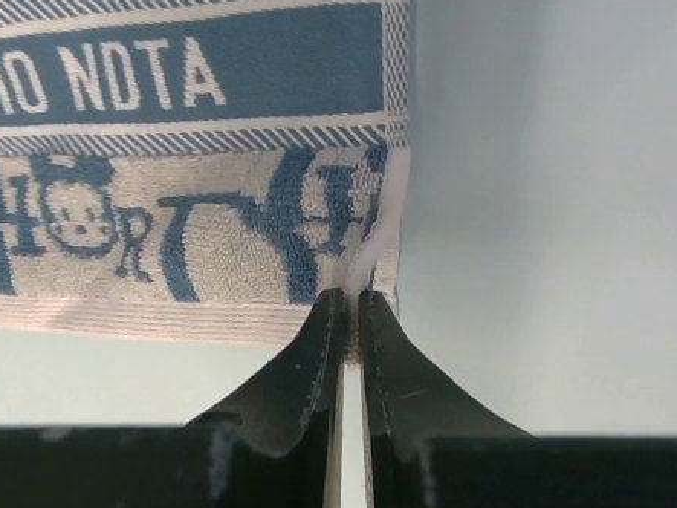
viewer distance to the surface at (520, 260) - 16.9 cm
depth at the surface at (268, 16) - 15.8 cm
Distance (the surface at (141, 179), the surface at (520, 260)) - 12.0 cm
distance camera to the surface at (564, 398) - 19.0 cm
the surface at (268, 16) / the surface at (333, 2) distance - 1.8 cm
